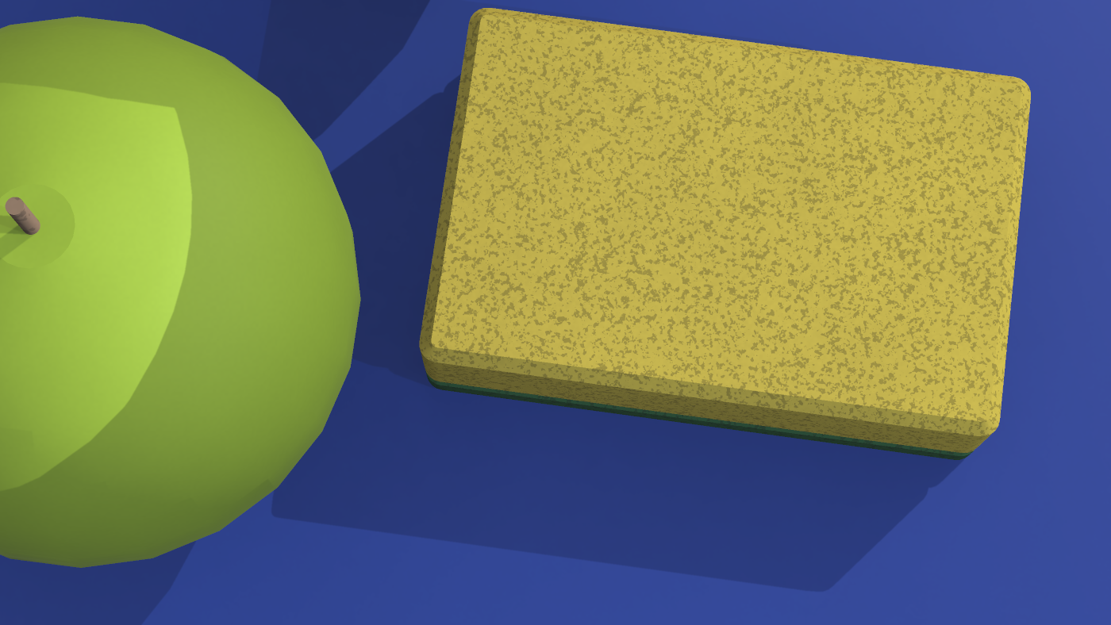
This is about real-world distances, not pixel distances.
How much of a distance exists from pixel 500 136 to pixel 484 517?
6.4 centimetres

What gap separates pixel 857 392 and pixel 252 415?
9.8 cm

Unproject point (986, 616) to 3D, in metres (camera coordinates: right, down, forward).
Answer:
(0.072, 0.051, 0.384)

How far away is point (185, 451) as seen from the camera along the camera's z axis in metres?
0.327

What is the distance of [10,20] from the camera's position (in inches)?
16.02

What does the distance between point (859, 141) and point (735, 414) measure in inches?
1.92

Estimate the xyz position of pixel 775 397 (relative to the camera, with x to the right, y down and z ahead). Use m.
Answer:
(0.035, 0.014, 0.366)

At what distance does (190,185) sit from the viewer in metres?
0.325

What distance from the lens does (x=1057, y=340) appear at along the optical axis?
39.4 centimetres

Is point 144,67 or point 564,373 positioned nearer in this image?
point 144,67

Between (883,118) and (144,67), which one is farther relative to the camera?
(883,118)

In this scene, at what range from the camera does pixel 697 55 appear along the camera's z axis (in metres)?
0.379

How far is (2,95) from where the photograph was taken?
1.073 feet

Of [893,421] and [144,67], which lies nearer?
[144,67]

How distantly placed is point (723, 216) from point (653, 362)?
1.05 inches

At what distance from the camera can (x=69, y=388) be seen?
0.318 metres

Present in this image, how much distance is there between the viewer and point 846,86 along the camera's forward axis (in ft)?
1.239

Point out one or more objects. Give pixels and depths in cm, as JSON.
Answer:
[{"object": "sponge", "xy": [728, 234], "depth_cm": 37.2}]
